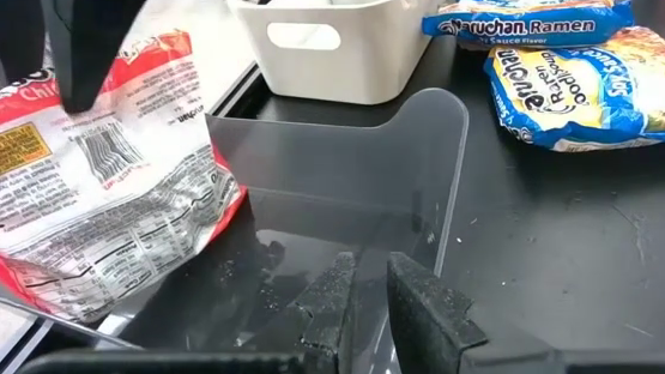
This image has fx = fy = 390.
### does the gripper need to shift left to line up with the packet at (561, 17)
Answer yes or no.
No.

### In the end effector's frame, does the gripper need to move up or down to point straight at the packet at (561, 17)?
Up.

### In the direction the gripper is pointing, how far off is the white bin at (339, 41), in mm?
194 millimeters.

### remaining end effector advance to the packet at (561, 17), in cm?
18.5 centimeters.

